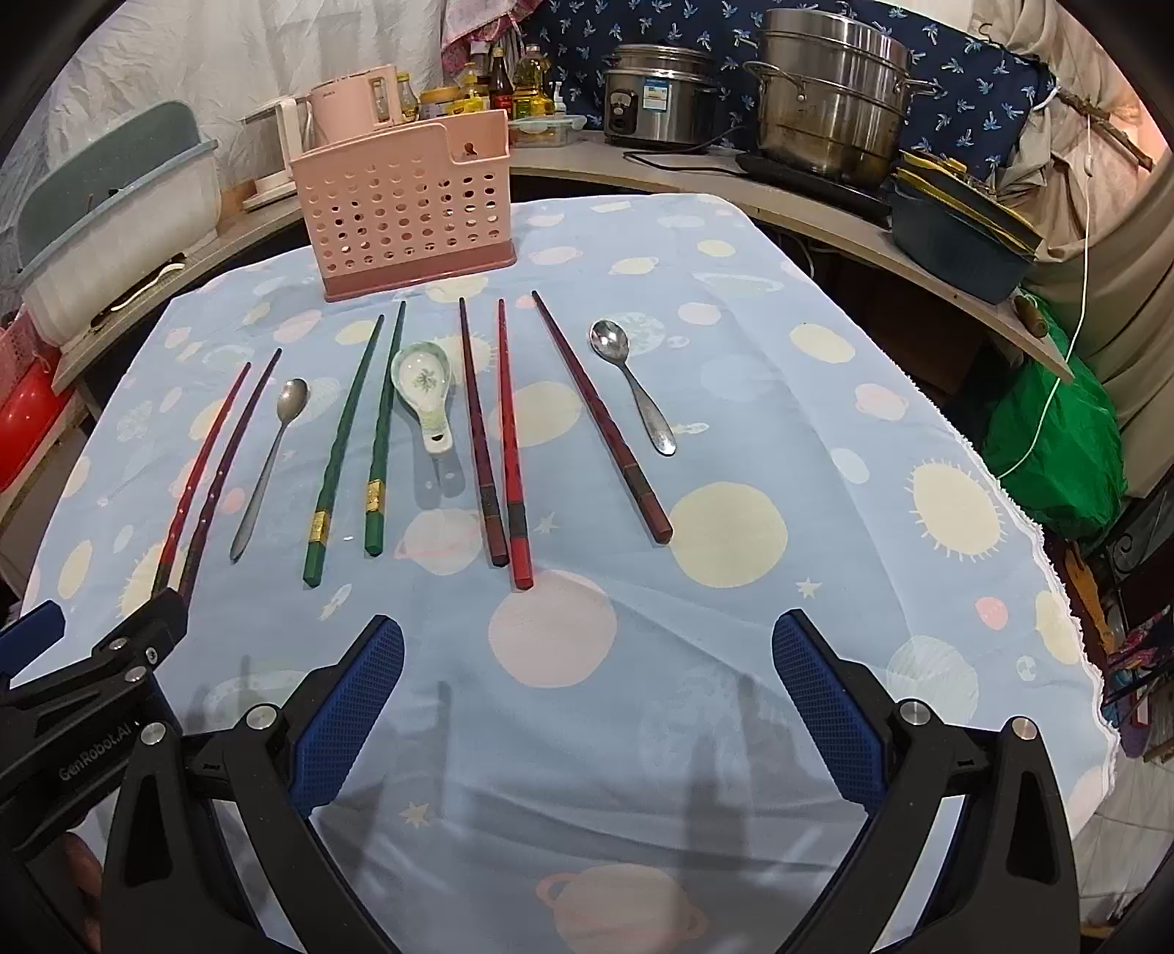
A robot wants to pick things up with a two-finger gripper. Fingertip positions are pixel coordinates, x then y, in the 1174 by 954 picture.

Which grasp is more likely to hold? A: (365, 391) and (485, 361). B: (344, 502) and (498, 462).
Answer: A

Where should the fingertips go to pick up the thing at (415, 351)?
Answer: [[368, 396], [481, 369]]

